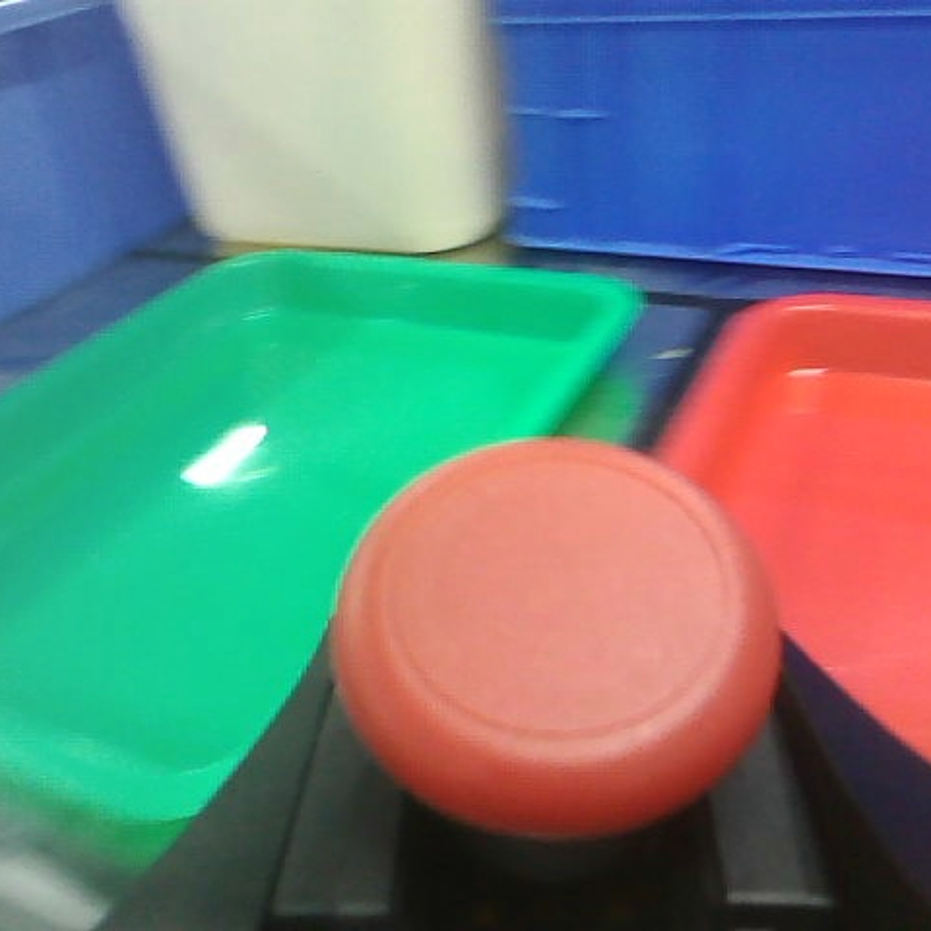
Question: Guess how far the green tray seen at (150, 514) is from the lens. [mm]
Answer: 405mm

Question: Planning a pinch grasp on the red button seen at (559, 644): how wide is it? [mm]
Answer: 36mm

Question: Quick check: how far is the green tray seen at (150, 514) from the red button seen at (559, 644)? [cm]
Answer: 37.1cm

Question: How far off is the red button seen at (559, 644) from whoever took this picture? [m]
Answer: 0.075m

